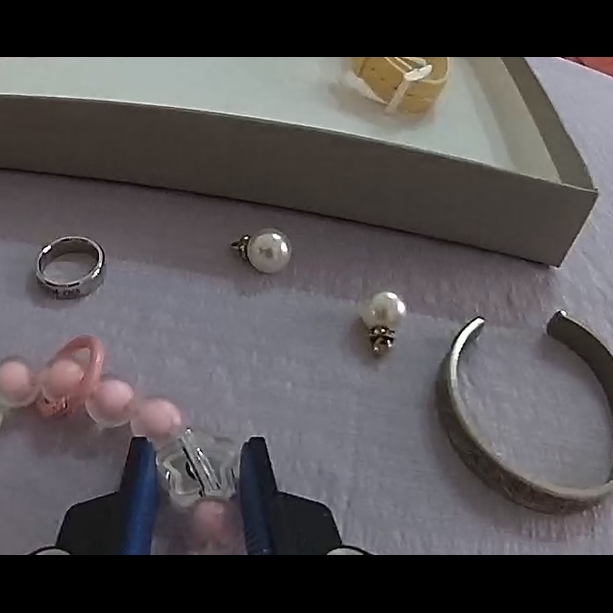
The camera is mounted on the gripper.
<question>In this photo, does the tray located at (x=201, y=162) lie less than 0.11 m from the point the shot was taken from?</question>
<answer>Nope</answer>
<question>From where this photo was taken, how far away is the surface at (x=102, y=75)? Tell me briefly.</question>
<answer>Looks like 0.24 m.</answer>
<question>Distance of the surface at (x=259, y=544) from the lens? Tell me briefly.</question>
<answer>0.09 m.</answer>
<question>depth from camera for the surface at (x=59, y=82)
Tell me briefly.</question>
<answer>0.23 m.</answer>
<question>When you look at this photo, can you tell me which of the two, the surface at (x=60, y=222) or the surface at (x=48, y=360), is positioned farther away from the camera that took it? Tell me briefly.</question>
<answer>I'd go with the surface at (x=60, y=222).</answer>
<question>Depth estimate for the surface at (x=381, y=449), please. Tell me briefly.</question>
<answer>It's about 0.14 m away.</answer>
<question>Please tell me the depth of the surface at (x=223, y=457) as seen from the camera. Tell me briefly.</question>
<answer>Approximately 0.13 m.</answer>
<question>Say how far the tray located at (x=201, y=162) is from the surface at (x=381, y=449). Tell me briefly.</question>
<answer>Somewhere around 0.10 m.</answer>
